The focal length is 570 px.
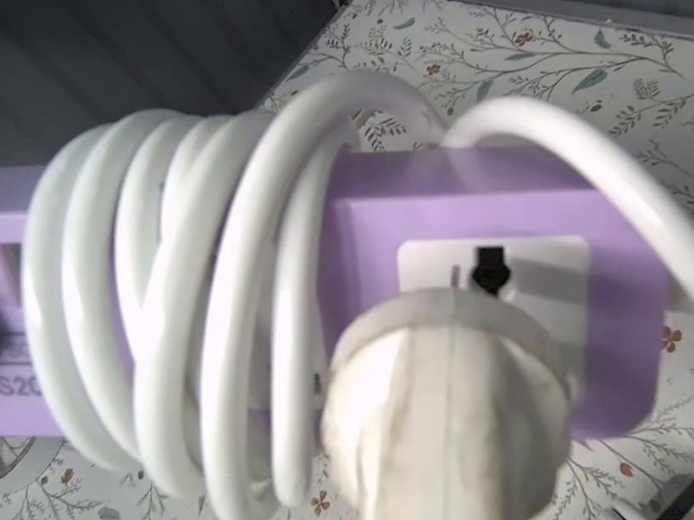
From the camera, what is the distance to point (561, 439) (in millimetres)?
70

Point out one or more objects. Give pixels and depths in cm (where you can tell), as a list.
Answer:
- power strip [405,211]: 9.6 cm
- plug [439,432]

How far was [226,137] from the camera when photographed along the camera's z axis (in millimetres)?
102

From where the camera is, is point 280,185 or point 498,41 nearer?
point 280,185

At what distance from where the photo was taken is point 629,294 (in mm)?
92

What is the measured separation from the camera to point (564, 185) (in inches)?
3.56

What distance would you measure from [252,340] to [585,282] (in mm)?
56

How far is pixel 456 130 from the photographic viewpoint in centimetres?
11.5

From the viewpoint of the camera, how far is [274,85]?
30.24 inches

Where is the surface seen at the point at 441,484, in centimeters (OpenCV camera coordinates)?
(1.0, 2.1, 5.7)

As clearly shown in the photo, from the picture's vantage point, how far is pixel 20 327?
0.408 feet

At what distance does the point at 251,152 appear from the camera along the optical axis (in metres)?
0.102

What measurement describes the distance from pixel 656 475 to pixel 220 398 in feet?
0.961

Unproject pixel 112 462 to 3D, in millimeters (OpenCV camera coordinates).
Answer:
(-43, 36, 119)

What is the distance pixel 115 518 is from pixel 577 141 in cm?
48.9

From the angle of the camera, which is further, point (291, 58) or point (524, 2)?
point (291, 58)

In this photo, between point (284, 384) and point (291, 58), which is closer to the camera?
point (284, 384)
